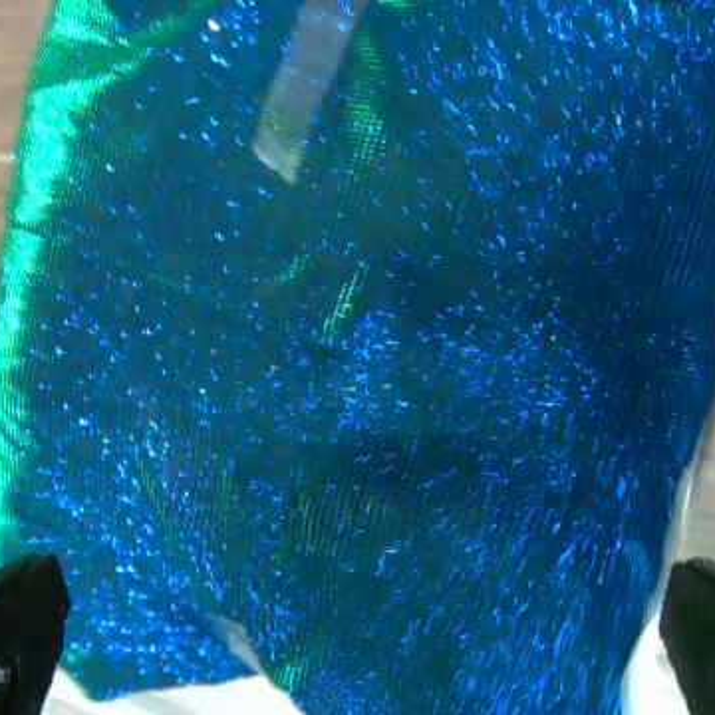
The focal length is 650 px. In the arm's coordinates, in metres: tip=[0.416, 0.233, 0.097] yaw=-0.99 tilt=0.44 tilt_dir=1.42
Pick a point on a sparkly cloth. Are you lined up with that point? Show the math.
Sparkly cloth: pixel (354, 374)
Going straight down, the gripper lands at: (474, 432)
Offset right in the image ~ -0.036 m
Offset up in the image ~ 0.015 m
Image right, in the arm's axes = (cos(yaw), sin(yaw)) = (cos(-0.99), sin(-0.99)) = (0.549, -0.836)
Image up, in the arm's axes = (-sin(yaw), cos(yaw)) = (0.836, 0.549)
Move = offset right * image right + offset up * image up = -0.036 * (0.549, -0.836) + 0.015 * (0.836, 0.549) = (-0.007, 0.038) m
New position = tip + move = (0.416, 0.233) + (-0.007, 0.038) = (0.409, 0.271) m
Distance to move = sqrt((-0.007)**2 + 0.038**2) = 0.039 m
Lined up (within 0.02 m)? 0.039 >= 0.02, so no
